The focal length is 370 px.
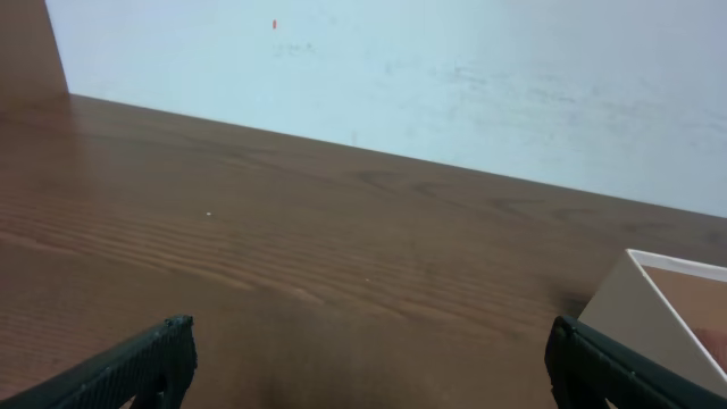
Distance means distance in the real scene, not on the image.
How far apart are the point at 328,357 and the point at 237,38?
1.546ft

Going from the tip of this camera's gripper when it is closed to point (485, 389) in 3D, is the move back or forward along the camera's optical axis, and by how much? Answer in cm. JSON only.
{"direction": "forward", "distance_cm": 18.0}

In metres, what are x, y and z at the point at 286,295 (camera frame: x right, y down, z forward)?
(-0.069, 0.079, 0.320)

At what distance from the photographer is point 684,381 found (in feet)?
0.209

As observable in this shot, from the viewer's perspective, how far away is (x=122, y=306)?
28.3cm

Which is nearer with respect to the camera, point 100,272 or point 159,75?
point 100,272

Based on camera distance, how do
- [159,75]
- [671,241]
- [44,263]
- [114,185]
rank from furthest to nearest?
1. [159,75]
2. [671,241]
3. [114,185]
4. [44,263]

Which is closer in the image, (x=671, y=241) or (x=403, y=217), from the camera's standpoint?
(x=403, y=217)

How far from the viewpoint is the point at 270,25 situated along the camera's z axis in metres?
0.523

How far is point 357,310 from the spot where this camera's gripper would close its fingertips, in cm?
23.0

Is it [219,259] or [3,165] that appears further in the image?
[3,165]

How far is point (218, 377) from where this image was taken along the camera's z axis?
249 mm

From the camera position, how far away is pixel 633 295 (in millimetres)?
262

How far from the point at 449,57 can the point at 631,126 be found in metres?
0.294

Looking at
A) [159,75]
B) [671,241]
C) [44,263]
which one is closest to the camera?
[44,263]

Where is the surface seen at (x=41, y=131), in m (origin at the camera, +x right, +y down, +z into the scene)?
(-0.438, -0.100, 0.493)

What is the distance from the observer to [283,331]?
28.9 centimetres

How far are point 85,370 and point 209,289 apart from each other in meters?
0.264

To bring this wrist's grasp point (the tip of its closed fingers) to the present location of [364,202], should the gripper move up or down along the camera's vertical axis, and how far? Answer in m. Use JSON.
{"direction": "up", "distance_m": 0.037}

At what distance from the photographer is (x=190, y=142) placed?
533 millimetres

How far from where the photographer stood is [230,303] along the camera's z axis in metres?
0.302

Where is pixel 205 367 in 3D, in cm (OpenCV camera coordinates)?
(-11.1, 11.2, 25.3)

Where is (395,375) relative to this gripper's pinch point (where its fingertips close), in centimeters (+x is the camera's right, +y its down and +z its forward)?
(2.3, 9.3, 17.8)

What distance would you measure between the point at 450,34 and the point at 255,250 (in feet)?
1.262

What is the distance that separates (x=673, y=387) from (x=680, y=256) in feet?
1.848

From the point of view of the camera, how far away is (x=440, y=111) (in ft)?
1.844

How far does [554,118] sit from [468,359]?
41.1cm
